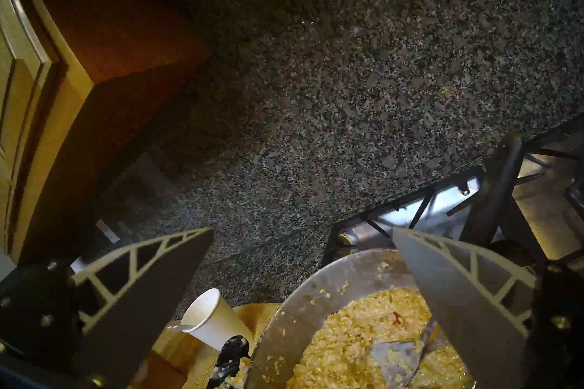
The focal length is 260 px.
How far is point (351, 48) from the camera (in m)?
0.453
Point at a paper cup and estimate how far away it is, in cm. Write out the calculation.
Position in the image: (210, 320)
Opposite edges: (199, 339), (234, 312)
Span in pixels = √((234 - 199)² + (339 - 312)²) = 44 px
True span ≈ 7.1 cm
Distance = focal length · true span / span in pixels = 260 · 7.1 / 44 = 42.0 cm
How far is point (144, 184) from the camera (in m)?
0.759
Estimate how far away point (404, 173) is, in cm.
53.6
